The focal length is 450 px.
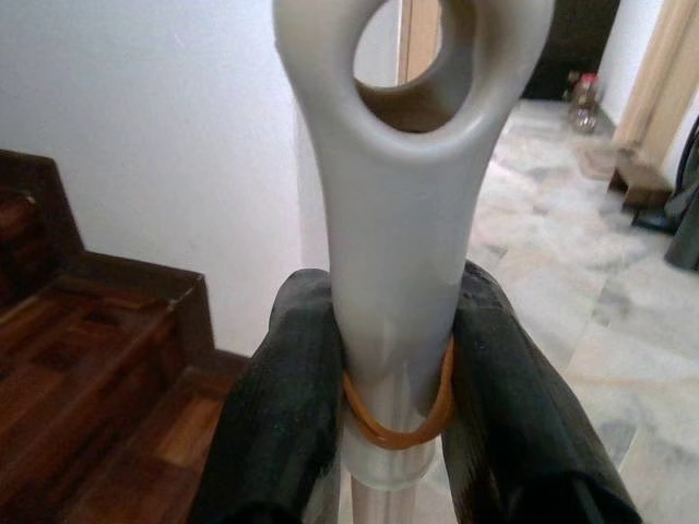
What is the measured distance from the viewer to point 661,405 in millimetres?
1049

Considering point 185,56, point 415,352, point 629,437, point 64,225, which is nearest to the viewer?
point 415,352

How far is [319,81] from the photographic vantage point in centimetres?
7.1

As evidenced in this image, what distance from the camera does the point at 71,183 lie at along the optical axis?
0.71 metres

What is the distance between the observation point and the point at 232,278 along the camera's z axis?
71.1 cm

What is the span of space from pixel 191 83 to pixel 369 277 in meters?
0.55

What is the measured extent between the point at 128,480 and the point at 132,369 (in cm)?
18.3

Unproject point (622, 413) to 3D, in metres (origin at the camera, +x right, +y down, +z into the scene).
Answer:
(0.619, 0.357, 1.028)

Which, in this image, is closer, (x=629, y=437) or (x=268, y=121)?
(x=268, y=121)

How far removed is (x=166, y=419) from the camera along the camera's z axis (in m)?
0.79

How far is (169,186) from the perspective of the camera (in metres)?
0.63

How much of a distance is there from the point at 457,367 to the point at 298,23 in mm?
57

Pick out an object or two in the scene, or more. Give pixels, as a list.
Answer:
- broom handle (399, 218)

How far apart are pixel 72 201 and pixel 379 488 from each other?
0.81 m

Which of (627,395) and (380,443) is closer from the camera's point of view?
(380,443)

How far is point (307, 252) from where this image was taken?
0.63 meters

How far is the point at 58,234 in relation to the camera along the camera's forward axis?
779 millimetres

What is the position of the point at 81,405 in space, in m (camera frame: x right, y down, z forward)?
(-0.404, 0.217, 0.658)
